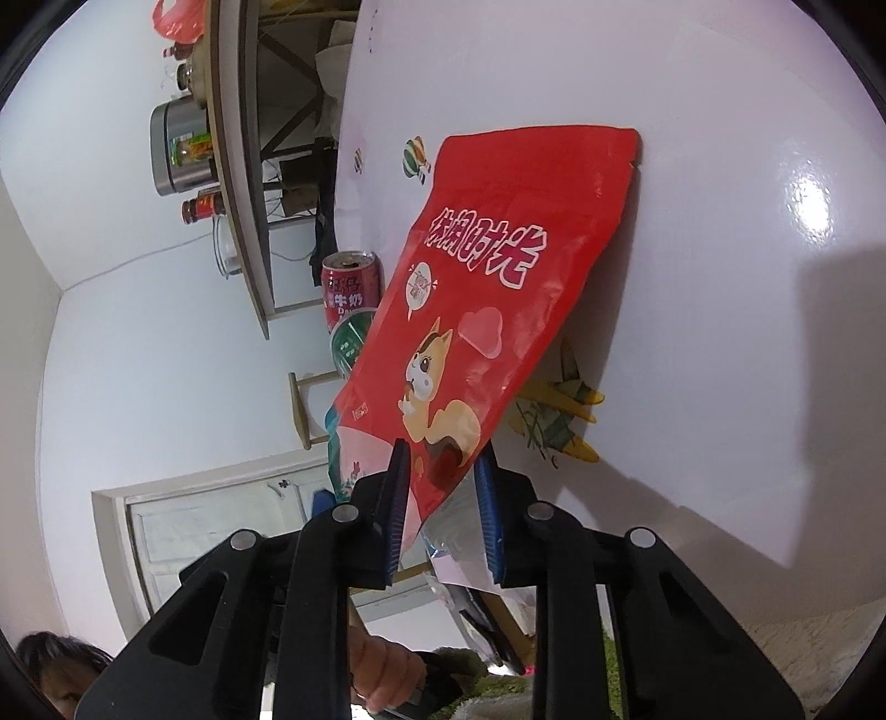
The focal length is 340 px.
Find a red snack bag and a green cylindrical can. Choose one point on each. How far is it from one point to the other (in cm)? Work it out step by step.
Red snack bag: at (512, 229), depth ~ 10.5 cm
Green cylindrical can: at (349, 333), depth ~ 28.3 cm
Difference in the image plane ~ 10.3 cm
Depth difference = 28.3 - 10.5 = 17.8 cm
Straight-line distance = sqrt(difference in the image plane**2 + depth difference**2) = sqrt(10.3**2 + 17.8**2) = 20.6 cm
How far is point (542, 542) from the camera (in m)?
0.067
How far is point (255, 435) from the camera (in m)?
1.478
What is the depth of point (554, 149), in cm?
9.1
